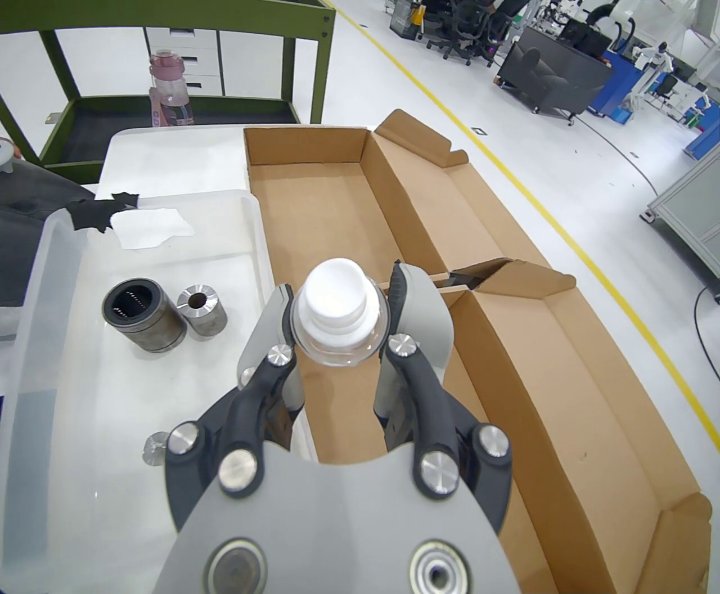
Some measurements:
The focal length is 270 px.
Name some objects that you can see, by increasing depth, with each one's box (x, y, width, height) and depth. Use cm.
- cardboard box: [443, 261, 268, 333], 23.7 cm
- silver metal cylinder: [102, 278, 85, 75], 27.4 cm
- silver metal cylinder: [177, 284, 51, 53], 28.4 cm
- cardboard box: [245, 111, 312, 483], 46.8 cm
- green metal cart: [0, 0, 335, 183], 65.7 cm
- pink water bottle: [150, 50, 44, 77], 67.7 cm
- black office chair: [474, 0, 55, 67], 292.4 cm
- black office chair: [426, 0, 66, 66], 296.7 cm

